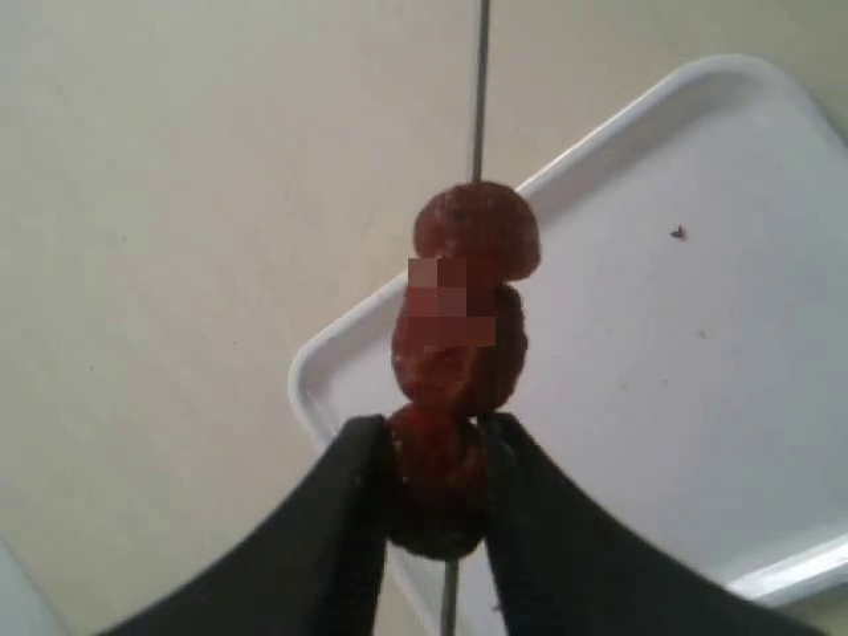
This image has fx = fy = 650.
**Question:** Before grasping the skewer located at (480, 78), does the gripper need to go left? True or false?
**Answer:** false

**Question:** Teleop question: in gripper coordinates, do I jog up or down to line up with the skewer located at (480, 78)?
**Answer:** up

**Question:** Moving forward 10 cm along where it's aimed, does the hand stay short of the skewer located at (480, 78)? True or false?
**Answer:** true

